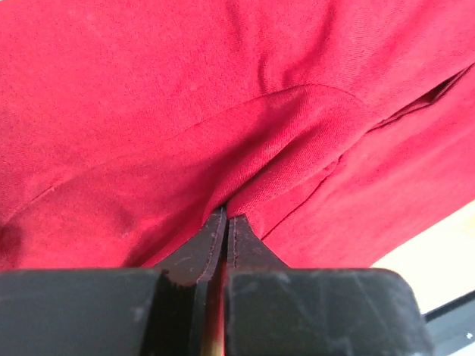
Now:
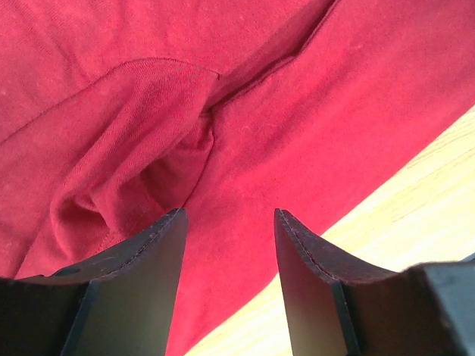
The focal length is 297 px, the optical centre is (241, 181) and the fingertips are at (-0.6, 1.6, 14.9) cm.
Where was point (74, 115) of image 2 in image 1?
[243, 121]
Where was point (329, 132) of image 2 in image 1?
[420, 170]
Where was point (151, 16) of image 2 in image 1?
[351, 48]
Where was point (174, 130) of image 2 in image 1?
[331, 154]
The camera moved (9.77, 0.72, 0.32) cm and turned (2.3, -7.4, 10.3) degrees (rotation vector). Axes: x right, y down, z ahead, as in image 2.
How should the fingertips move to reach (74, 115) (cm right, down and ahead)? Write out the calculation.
Same point in image 1: (243, 121)
Lens distortion: small
Without the rotation = (243, 121) rotated by (-2.3, 7.4, -10.3) degrees = (272, 130)
Disparity in x = 272 - 74 = 198 px
Pixels from centre = 272 - 241 = 31 px
Depth = (focal length * move right - pixels from centre * move ahead) / disparity = (297 * 9.77 - 31 * 0.32) / 198 = (2901.69 - 9.92) / 198 = 2891.77 / 198 = 14.6 cm
Right of the camera = (x - centre x) * depth / focal length = (74 - 241) * 14.6 / 297 = -8.2 cm
Down from the camera = (y - centre y) * depth / focal length = (115 - 181) * 14.6 / 297 = -3.2 cm
Offset = (right, down, depth) - fingertips = (-8.2, -3.2, 14.6) - (-0.6, 1.6, 14.9) = (-7.6, -4.8, -0.3) cm
If I closed now, would that point be between the fingertips? no
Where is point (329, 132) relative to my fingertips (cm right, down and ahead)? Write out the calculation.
Same point in image 1: (420, 170)
Lens distortion: small
Without the rotation = (420, 170) rotated by (-2.3, 7.4, -10.3) degrees = (472, 143)
Disparity in x = 472 - 329 = 143 px
Pixels from centre = 472 - 241 = 231 px
Depth = (focal length * move right - pixels from centre * move ahead) / disparity = (297 * 9.77 - 231 * 0.32) / 143 = (2901.69 - 73.92) / 143 = 2827.77 / 143 = 19.8 cm
Right of the camera = (x - centre x) * depth / focal length = (329 - 241) * 19.8 / 297 = 5.9 cm
Down from the camera = (y - centre y) * depth / focal length = (132 - 181) * 19.8 / 297 = -3.3 cm
Offset = (right, down, depth) - fingertips = (5.9, -3.3, 19.8) - (-0.6, 1.6, 14.9) = (6.5, -4.9, 4.9) cm
If I closed now, would that point be between the fingertips? no
